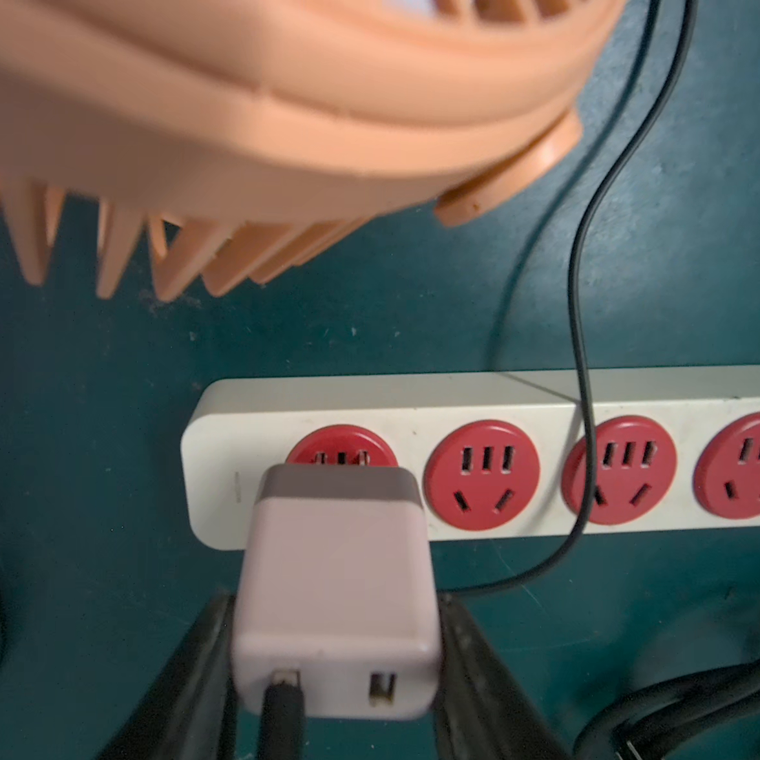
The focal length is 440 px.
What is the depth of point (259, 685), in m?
0.078
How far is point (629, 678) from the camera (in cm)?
21.2
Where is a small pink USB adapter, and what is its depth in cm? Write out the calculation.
Pixel: (338, 609)
Opposite edges: (239, 589), (435, 594)
Apparent span = sqrt((435 - 239)**2 + (594 - 589)**2) = 196 px
Physical span ~ 3.8 cm
Depth = focal length * physical span / apparent span = 440 * 3.8 / 196 = 8.5 cm
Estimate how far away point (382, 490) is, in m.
0.099
